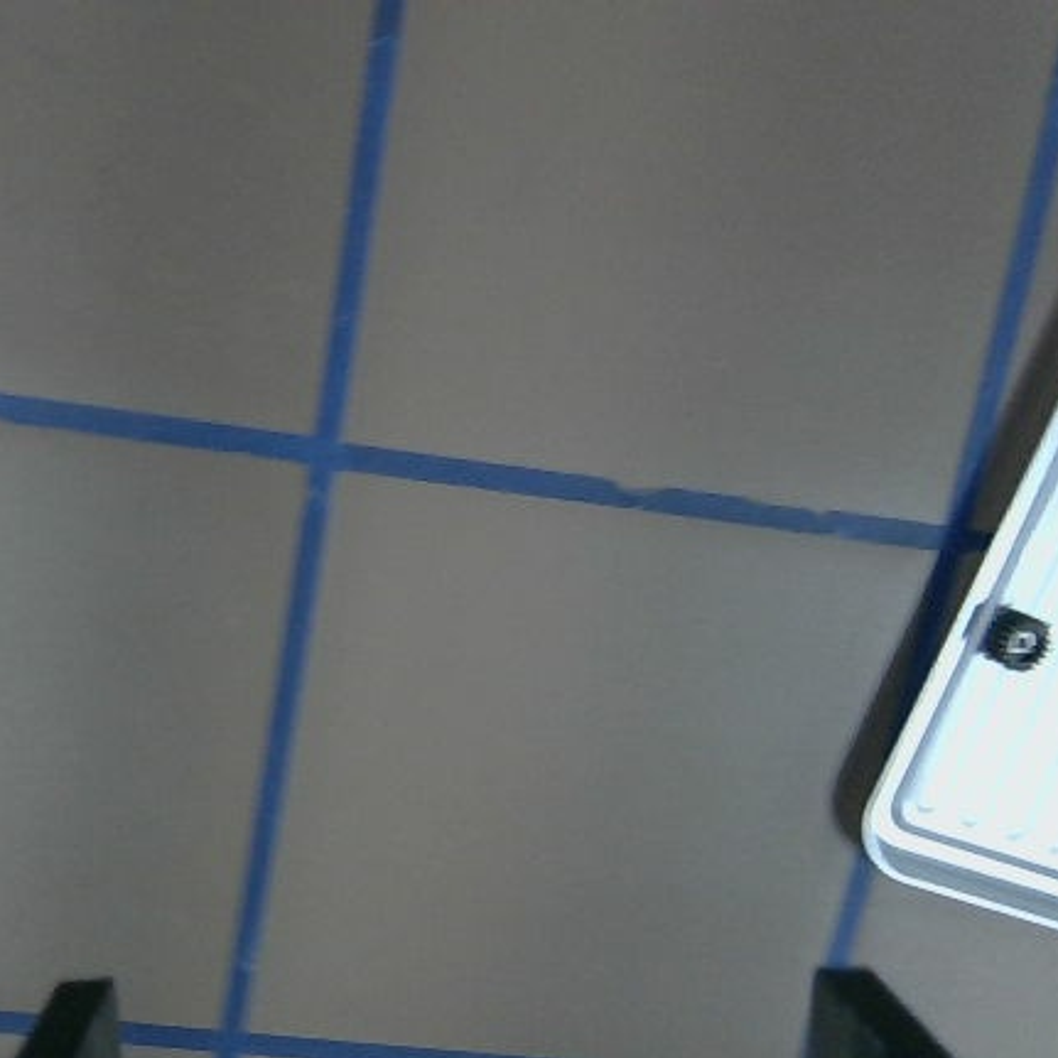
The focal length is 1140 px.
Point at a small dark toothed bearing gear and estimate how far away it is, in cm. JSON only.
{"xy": [1015, 639], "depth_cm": 43.5}
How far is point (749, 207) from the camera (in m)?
0.398
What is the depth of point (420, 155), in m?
0.387
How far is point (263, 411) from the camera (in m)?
0.404
